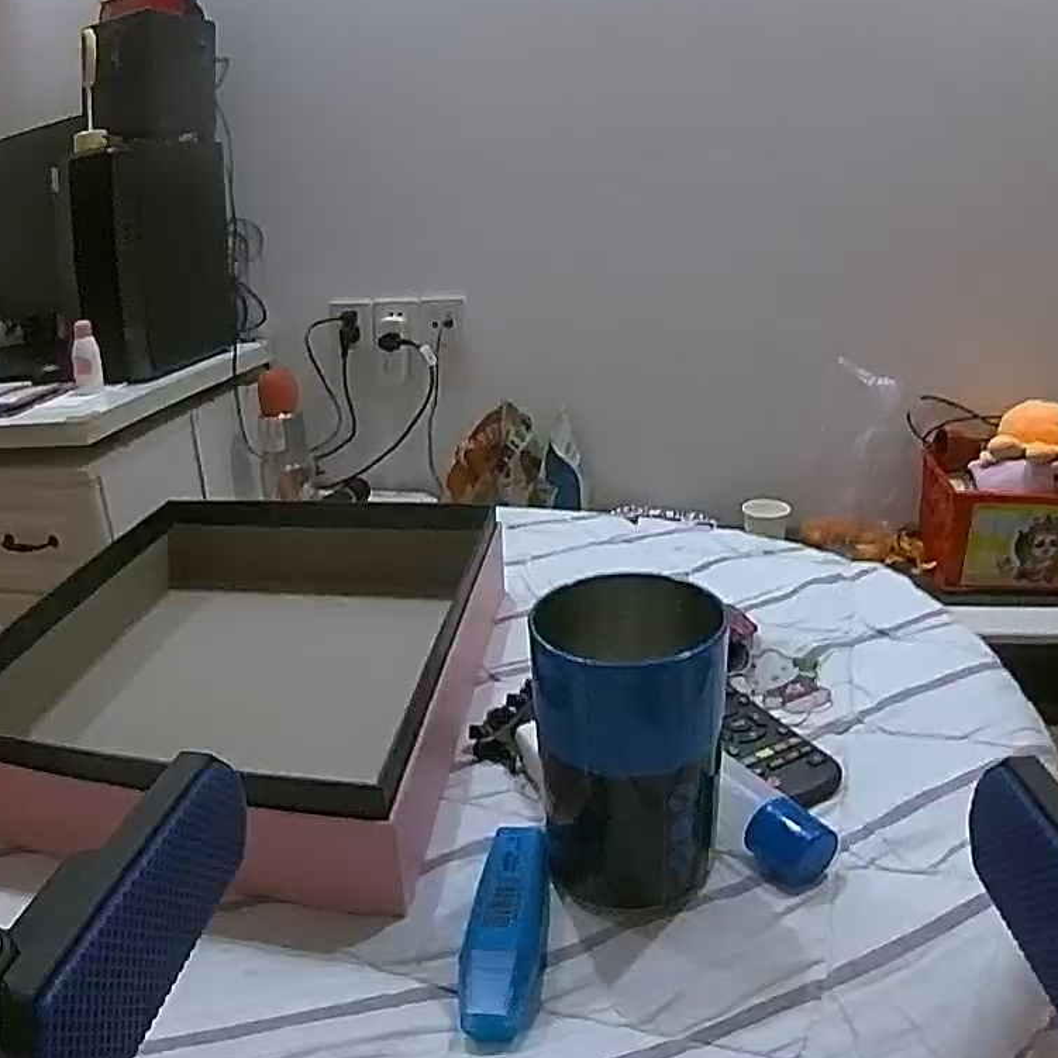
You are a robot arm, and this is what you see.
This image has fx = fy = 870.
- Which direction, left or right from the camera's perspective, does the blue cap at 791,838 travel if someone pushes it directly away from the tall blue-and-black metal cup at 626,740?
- Right
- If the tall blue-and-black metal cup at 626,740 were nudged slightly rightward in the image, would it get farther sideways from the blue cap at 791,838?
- No
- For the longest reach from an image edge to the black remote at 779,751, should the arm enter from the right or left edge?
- Left
